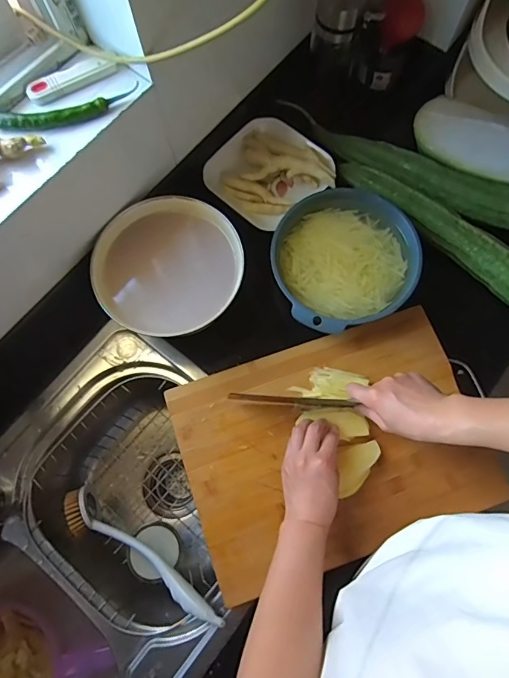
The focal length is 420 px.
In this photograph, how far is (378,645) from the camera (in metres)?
0.302

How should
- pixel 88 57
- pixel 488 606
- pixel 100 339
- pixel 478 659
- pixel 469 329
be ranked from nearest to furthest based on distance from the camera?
pixel 478 659, pixel 488 606, pixel 88 57, pixel 100 339, pixel 469 329

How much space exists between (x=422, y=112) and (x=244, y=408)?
54.5 centimetres

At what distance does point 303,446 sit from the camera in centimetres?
50.6

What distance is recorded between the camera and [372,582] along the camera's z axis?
1.316 ft

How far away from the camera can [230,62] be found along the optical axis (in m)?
0.622

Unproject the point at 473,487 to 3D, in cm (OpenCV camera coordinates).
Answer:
(28.9, 19.6, 56.2)

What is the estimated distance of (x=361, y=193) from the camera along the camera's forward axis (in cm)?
64.5

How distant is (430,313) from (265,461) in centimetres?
48.4

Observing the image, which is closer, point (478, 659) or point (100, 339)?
point (478, 659)

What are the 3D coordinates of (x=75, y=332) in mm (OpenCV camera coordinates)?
(-364, -13, 863)

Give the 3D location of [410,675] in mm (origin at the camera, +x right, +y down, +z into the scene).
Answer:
(96, 208, 262)

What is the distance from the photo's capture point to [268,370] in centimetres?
60.5

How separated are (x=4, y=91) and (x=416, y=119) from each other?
0.580 m

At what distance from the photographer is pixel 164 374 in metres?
0.645

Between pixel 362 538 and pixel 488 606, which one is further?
pixel 362 538

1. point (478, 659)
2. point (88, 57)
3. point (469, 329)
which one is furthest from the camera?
point (469, 329)

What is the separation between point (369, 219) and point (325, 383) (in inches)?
10.55

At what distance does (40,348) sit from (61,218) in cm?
30.7

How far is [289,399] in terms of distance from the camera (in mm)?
593

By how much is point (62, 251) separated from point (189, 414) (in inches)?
12.46

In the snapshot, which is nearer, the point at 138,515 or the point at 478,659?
the point at 478,659

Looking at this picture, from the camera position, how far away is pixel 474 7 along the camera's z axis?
0.624 metres
